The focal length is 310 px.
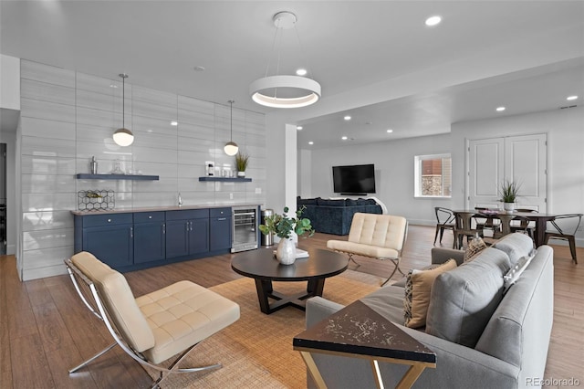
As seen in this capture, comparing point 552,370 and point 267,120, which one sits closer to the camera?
point 552,370

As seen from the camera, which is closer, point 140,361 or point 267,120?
point 140,361

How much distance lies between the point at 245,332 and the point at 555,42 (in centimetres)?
421

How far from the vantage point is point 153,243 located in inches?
182

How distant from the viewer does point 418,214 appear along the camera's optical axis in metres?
9.93

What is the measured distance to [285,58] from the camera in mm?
3893

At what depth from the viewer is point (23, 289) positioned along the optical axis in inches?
143

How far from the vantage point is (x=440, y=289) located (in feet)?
4.17

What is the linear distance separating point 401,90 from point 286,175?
2838 mm

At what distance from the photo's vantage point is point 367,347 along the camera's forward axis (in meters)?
0.90

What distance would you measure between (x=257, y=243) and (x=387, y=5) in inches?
178

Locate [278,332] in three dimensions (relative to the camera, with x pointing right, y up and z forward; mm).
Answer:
(-110, -1146, 2557)

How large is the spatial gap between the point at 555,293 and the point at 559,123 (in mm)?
4587

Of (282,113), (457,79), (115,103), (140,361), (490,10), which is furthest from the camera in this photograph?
(282,113)

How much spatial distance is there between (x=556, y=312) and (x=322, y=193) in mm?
9641

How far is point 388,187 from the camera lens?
34.9ft

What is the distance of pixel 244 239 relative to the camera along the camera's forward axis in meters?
5.87

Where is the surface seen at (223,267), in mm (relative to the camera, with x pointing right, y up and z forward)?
(-1040, -1096, 4656)

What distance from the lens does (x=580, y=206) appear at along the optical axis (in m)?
6.18

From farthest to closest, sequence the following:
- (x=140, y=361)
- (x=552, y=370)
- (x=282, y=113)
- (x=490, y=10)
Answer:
(x=282, y=113)
(x=490, y=10)
(x=552, y=370)
(x=140, y=361)

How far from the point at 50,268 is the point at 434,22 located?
5.49 meters

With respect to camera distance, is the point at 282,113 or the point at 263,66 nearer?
the point at 263,66

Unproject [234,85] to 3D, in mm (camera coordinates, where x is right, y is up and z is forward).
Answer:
(-907, 1734, 4902)
